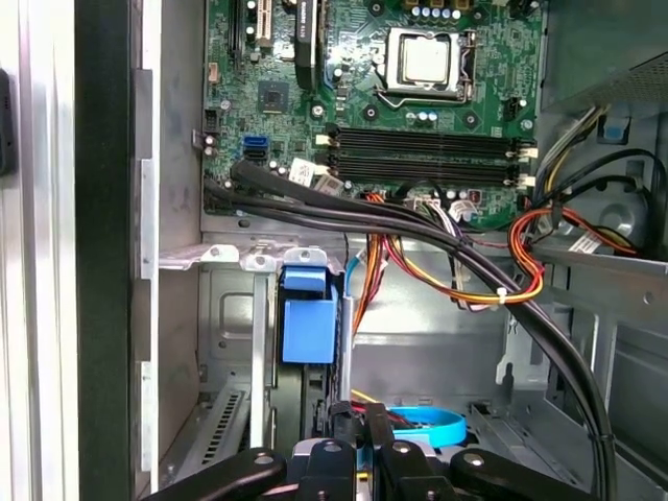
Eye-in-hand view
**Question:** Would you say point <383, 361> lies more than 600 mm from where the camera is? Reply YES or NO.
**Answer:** NO

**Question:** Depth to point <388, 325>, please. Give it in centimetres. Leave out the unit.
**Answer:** 33.3

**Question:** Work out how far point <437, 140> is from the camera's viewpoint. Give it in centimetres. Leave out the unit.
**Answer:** 30.2

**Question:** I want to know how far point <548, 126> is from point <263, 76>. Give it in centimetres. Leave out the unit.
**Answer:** 22.2

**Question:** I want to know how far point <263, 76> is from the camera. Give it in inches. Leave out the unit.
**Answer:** 11.6

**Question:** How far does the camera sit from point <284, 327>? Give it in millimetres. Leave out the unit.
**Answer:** 169

